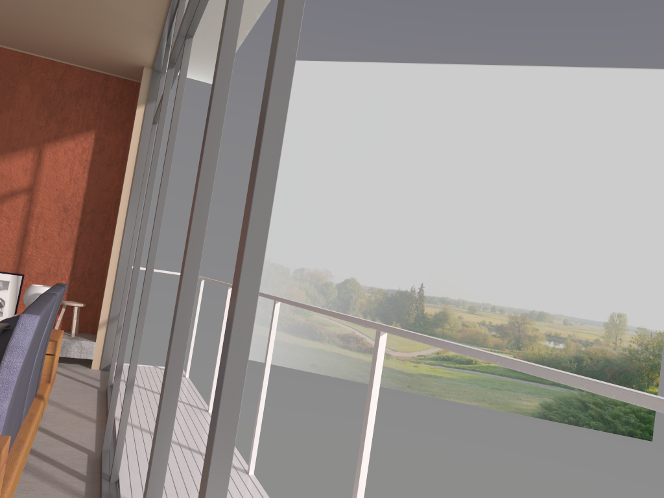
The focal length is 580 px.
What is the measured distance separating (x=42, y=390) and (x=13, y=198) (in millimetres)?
3330

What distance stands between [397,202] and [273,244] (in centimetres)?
541

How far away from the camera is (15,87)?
6.07 meters

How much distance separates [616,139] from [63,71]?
19.2 metres

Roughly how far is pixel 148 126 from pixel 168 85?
2.70m

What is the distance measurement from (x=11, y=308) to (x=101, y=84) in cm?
259

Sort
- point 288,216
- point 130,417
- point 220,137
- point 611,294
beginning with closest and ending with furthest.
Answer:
point 220,137
point 130,417
point 611,294
point 288,216

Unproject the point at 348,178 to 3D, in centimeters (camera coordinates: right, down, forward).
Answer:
(67, -283, 2313)

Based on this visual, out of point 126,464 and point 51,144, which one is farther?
point 51,144

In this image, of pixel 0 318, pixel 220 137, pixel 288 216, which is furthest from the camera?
pixel 288 216

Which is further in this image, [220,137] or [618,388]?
[220,137]

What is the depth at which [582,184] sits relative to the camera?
20.5 meters

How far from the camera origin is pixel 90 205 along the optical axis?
6334 mm

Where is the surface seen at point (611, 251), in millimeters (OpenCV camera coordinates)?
(9690, 79, 19960)

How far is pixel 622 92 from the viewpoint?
20391 millimetres

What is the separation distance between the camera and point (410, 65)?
2286cm

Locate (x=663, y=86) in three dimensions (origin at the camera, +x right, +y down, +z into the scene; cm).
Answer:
(1154, -565, 2001)

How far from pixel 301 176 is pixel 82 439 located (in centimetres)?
2055

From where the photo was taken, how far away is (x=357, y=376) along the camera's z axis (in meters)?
22.2

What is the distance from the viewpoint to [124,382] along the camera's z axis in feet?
16.9

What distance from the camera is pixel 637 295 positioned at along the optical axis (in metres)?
19.6

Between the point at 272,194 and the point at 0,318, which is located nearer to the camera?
the point at 272,194

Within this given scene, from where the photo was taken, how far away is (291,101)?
79.6ft
